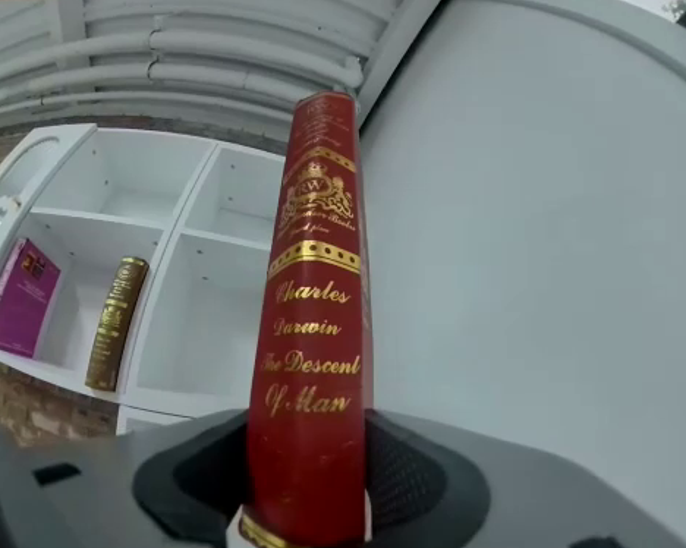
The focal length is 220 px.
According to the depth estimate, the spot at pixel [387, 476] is 0.056 meters from the camera.
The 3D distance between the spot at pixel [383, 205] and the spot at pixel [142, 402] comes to 0.977 meters.
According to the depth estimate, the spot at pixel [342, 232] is 0.098 meters from the camera.
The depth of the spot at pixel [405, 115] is 0.905 meters.
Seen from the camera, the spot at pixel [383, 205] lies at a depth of 0.933 meters.
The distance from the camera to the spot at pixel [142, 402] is 0.217 meters.
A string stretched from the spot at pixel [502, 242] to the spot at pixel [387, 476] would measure 0.510 meters.
